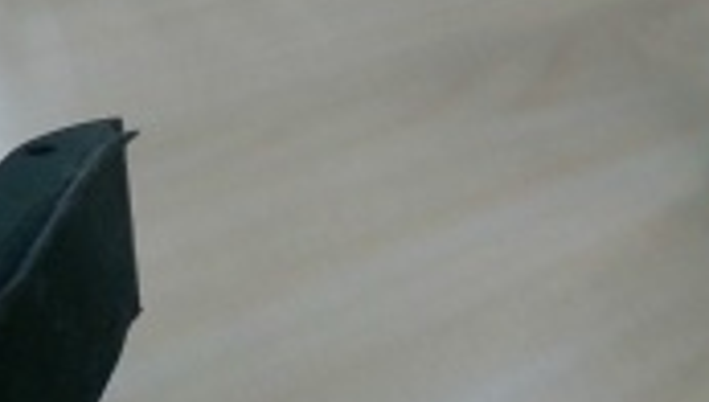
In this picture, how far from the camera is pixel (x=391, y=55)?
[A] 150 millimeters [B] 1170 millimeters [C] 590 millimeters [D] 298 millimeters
D
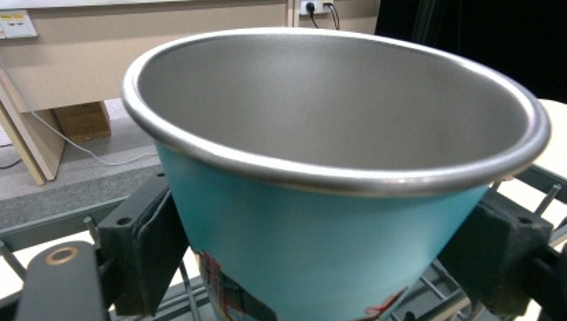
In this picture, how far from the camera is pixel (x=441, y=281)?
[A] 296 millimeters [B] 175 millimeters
B
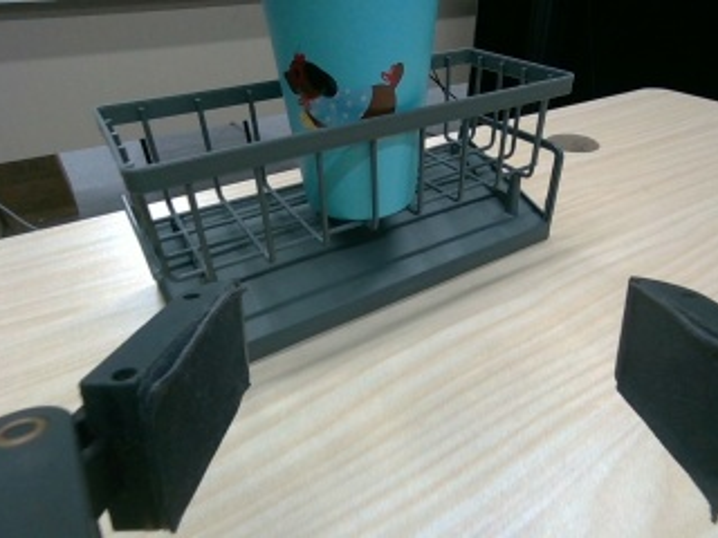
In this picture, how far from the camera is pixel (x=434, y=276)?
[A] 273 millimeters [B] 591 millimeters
A
